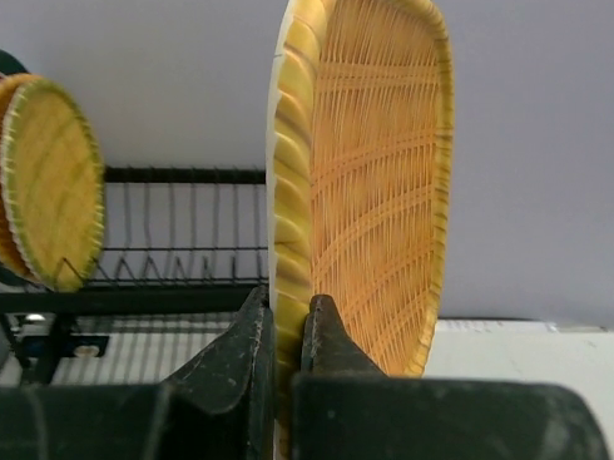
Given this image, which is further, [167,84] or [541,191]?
[541,191]

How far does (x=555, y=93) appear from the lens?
505mm

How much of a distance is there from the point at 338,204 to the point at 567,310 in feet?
2.19

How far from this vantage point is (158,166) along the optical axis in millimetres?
543

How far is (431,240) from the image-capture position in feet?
0.93

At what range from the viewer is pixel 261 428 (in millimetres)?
81

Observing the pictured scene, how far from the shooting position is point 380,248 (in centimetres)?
22.4

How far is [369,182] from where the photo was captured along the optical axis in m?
0.20

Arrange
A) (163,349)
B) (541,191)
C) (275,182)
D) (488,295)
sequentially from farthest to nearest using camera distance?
(488,295)
(163,349)
(541,191)
(275,182)

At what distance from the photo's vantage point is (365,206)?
20.2 centimetres

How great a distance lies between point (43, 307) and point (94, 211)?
0.457ft

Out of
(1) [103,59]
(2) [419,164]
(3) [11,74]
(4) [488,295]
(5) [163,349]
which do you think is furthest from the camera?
(4) [488,295]

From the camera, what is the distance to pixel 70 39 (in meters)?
0.46

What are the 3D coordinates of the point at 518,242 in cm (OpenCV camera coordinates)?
(27.4, 1.6, 63.2)

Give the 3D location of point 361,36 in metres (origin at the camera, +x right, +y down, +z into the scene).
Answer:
(0.018, -0.063, 0.163)

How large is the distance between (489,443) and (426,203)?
0.25 meters

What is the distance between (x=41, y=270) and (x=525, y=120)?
19.00 inches

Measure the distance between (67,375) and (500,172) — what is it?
22.15 inches

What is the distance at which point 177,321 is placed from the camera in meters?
0.66

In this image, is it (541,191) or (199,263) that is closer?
(541,191)

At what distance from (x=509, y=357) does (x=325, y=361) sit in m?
0.64

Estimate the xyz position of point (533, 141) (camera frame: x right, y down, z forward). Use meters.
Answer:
(0.250, -0.098, 0.540)

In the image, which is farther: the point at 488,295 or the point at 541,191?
the point at 488,295
